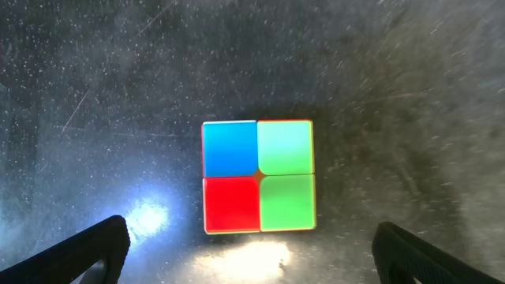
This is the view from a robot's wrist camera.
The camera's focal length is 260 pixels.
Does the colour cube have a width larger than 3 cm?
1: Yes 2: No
1
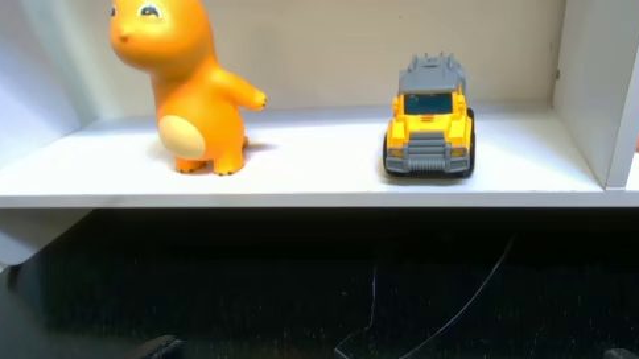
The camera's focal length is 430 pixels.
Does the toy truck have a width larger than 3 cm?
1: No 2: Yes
2
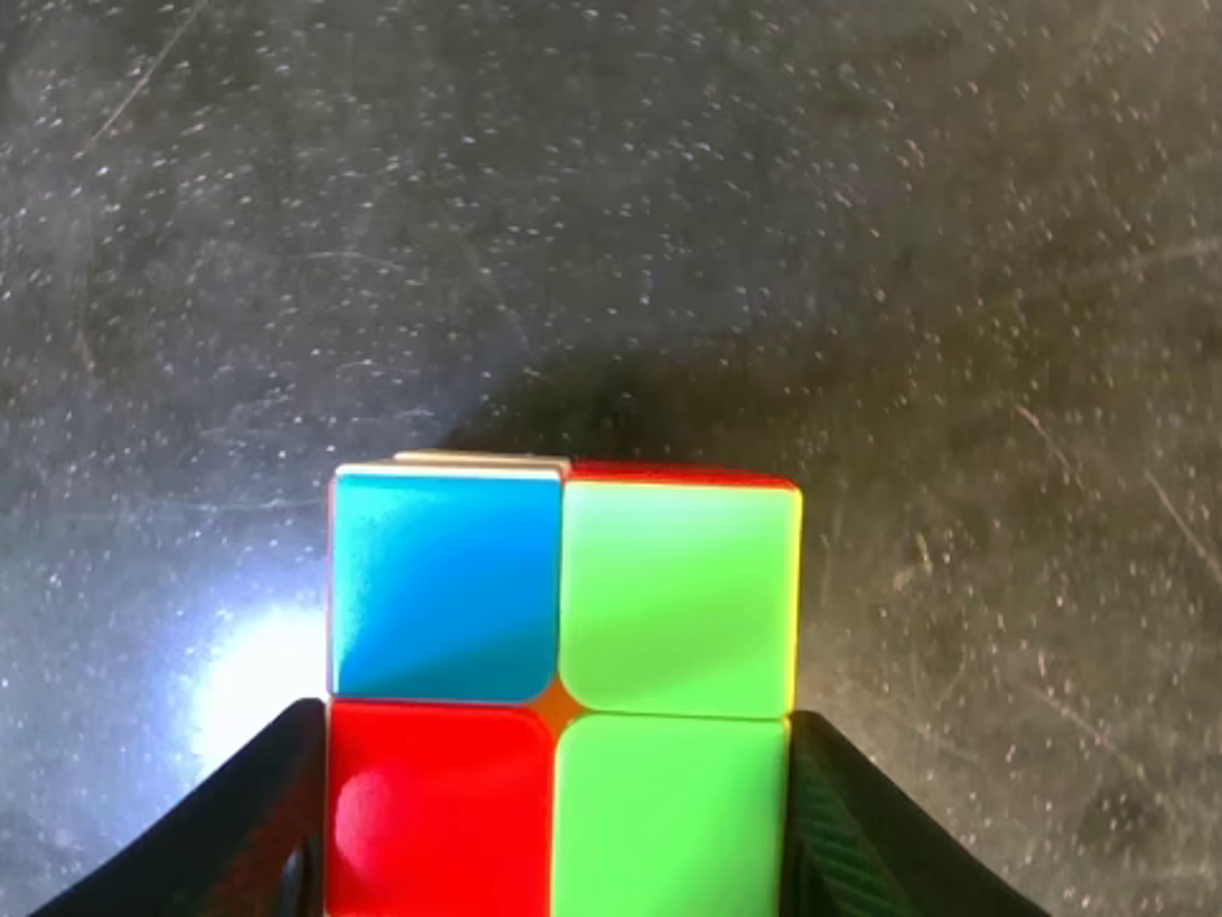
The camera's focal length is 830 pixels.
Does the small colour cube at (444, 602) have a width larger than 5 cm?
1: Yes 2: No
2
